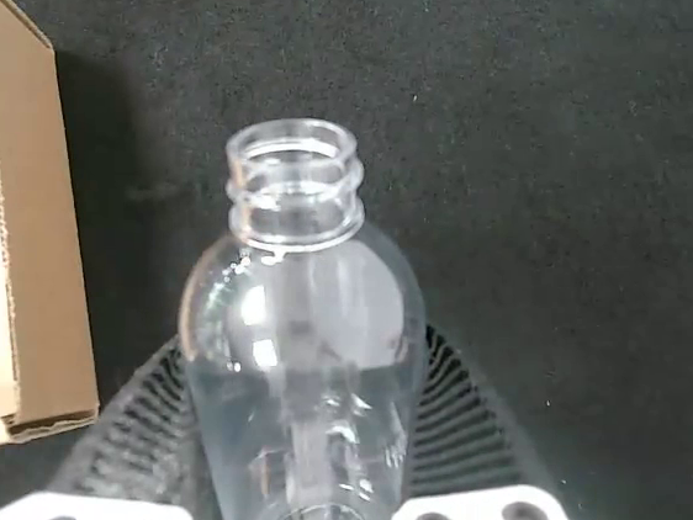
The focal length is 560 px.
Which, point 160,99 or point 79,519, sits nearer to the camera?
point 79,519

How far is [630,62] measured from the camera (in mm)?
209

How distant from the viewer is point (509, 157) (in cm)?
20.7

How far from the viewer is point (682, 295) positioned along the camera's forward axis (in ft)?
0.631

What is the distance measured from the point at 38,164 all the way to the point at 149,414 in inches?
5.36

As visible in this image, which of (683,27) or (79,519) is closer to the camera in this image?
(79,519)

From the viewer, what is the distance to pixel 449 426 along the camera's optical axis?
3.84 inches

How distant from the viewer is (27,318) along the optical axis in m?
0.165

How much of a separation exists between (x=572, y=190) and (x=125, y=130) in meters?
0.171

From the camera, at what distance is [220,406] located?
0.335ft

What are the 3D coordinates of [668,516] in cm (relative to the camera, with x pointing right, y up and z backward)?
(10.4, -8.3, -18.2)

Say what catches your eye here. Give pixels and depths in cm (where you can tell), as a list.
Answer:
- box wall (24, 229): 17.6 cm
- clear bottle (297, 329)

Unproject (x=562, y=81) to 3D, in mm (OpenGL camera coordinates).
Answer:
(80, 66, -210)

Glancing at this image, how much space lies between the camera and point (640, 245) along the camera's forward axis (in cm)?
19.6

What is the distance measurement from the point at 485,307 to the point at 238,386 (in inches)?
4.66

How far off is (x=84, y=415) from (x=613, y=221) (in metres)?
0.192

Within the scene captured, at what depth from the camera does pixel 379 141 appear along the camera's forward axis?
0.212 m
